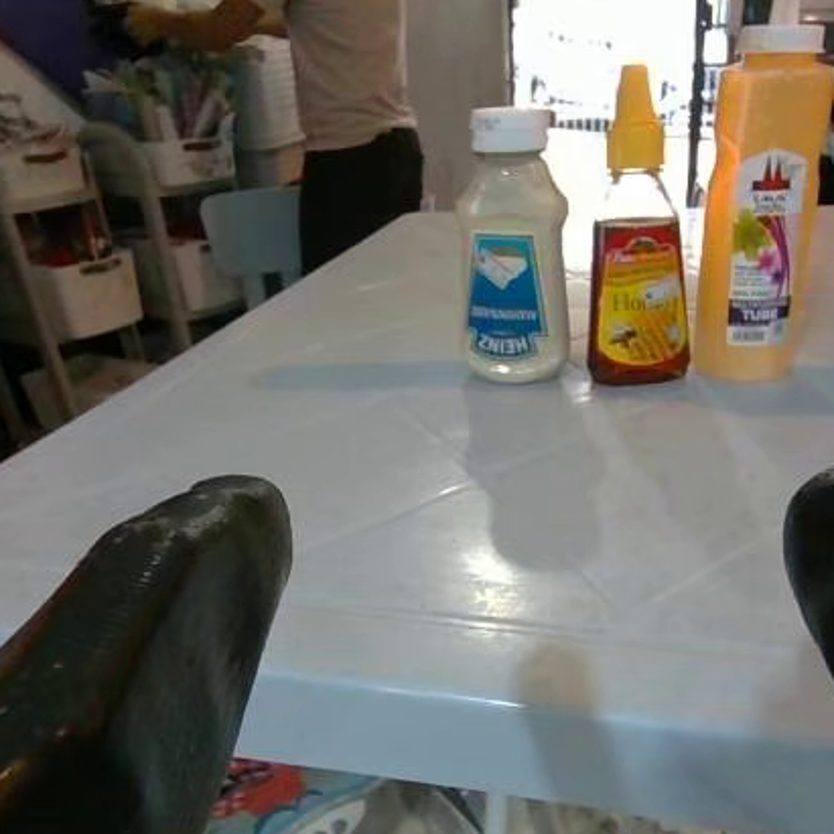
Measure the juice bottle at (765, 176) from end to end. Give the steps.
Real size ≈ 16.6 cm
Opposite edges: (740, 378), (784, 26)
Apparent size = sqrt((784 - 740)^2 + (378 - 26)^2) = 355 px
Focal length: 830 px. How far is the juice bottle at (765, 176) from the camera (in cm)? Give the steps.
Depth = focal length * real size / apparent size = 830 * 16.6 / 355 = 38.8 cm
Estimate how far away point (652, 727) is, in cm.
23.6
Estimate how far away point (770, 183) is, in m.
0.392
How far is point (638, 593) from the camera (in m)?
0.286
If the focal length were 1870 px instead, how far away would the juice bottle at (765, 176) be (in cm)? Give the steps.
Depth = focal length * real size / apparent size = 1870 * 16.6 / 355 = 87.4 cm
